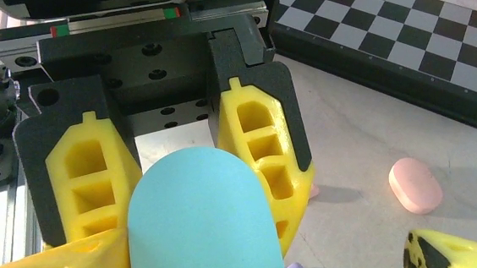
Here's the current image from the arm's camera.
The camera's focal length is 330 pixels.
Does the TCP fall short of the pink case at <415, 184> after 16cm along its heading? Yep
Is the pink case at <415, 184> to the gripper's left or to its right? That's right.
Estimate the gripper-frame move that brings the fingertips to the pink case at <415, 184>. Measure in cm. It's 15.2cm to the right, 13.7cm down and 21.3cm forward.
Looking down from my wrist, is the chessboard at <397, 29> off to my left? Nope
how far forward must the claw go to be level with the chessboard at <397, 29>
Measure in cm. That'd be 40.2cm.
